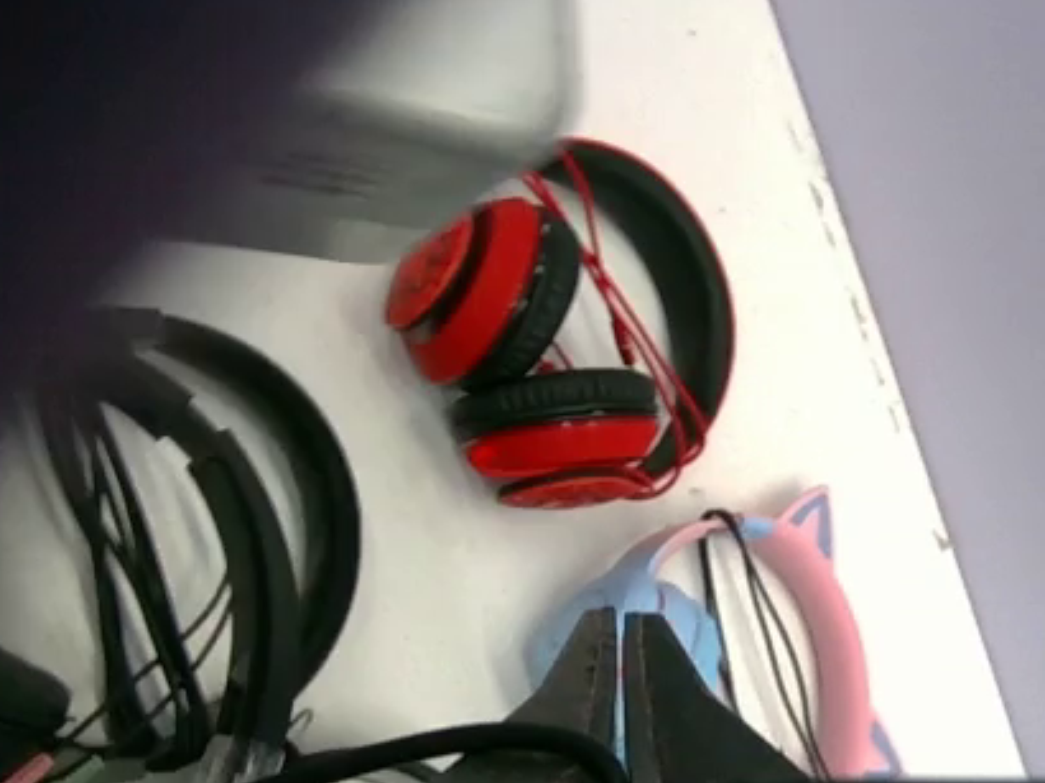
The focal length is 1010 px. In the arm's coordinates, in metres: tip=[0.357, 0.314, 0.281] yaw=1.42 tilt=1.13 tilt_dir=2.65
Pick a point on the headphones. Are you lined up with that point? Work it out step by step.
Headphones: pixel (572, 437)
Spot straight below the gripper: (186, 643)
Offset right in the image ≈ 0.123 m
Offset up in the image ≈ 0.079 m
Image right, in the arm's axes = (cos(yaw), sin(yaw)) = (cos(1.42), sin(1.42)) = (0.150, 0.989)
Image up, in the arm's axes = (-sin(yaw), cos(yaw)) = (-0.989, 0.150)
Move = offset right × image right + offset up × image up = 0.123 × (0.150, 0.989) + 0.079 × (-0.989, 0.150) = (-0.060, 0.133) m
New position = tip + move = (0.357, 0.314) + (-0.060, 0.133) = (0.297, 0.447) m
Distance to move = √((-0.060)² + 0.133²) = 0.146 m
Lined up (within 0.02 m)? 0.146 ≥ 0.02, so no
